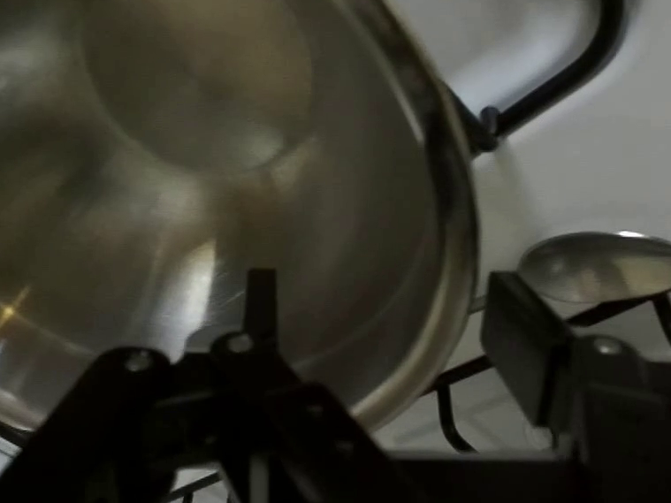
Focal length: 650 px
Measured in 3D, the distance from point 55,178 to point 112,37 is 0.048 m.
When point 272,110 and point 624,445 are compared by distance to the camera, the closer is point 624,445.
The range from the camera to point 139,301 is 0.204 m.
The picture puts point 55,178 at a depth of 0.193 m.
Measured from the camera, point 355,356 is 0.169 m away.
